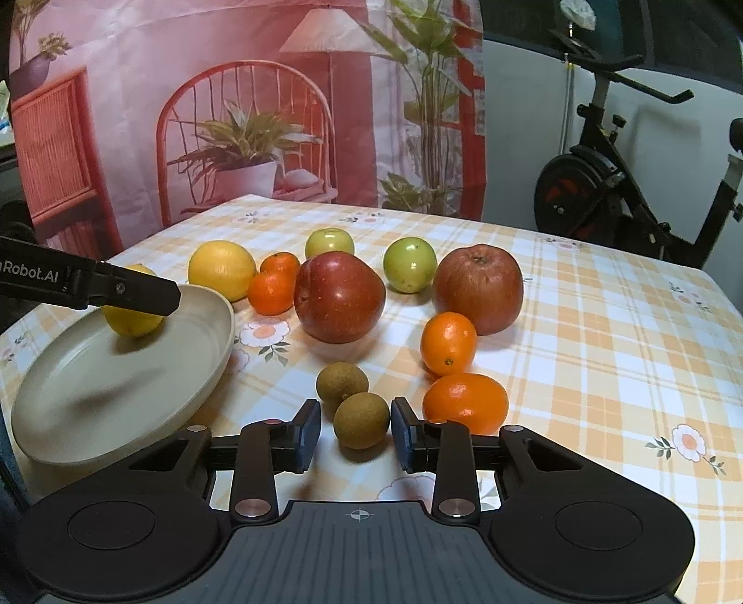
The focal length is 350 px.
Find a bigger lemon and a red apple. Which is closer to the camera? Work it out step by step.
Bigger lemon: pixel (223, 267), depth ≈ 27.3 cm
Red apple: pixel (339, 294), depth ≈ 21.0 cm
Compare the depths: 21.0 < 27.3
Closer to the camera: red apple
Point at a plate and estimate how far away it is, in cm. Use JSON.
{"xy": [101, 395], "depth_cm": 19.9}
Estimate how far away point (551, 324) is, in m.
0.240
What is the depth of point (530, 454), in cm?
7.8
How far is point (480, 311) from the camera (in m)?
0.213
